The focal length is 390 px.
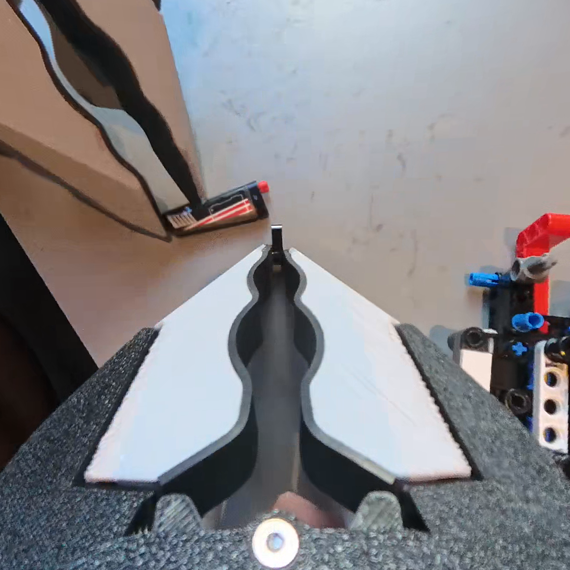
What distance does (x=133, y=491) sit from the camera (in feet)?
0.198

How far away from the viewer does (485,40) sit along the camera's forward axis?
167mm

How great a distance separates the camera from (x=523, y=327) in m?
0.121

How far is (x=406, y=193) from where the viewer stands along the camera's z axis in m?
0.156

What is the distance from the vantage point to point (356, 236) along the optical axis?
154mm

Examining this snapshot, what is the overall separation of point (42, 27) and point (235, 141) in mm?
119

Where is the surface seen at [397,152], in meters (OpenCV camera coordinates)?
(0.046, -0.054, 0.160)

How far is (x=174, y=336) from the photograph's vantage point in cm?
9.3

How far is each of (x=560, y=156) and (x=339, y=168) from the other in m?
0.083

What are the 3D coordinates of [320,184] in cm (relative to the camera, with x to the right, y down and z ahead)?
(1.4, -4.1, 16.1)

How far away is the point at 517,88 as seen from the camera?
0.527ft

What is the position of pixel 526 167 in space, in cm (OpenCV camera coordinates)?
(9.3, -4.5, 15.3)

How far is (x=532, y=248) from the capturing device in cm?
13.8

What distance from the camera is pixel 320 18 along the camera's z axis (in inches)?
7.00
